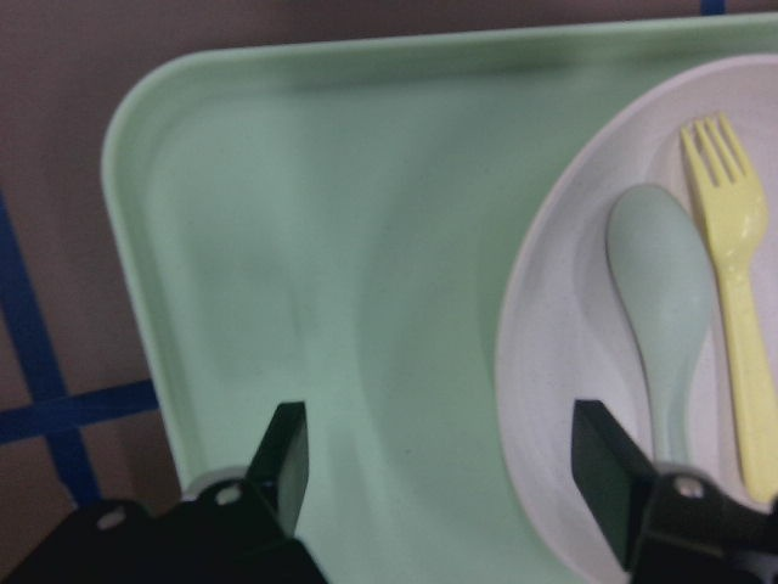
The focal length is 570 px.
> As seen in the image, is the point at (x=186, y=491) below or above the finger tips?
The point at (x=186, y=491) appears below the finger tips in the image.
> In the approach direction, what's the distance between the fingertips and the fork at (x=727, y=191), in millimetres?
About 54 mm, forward only.
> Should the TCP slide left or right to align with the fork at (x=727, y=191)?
Pretty sure it's right.
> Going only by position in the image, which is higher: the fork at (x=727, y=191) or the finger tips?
In the image, the fork at (x=727, y=191) appears higher than the finger tips.
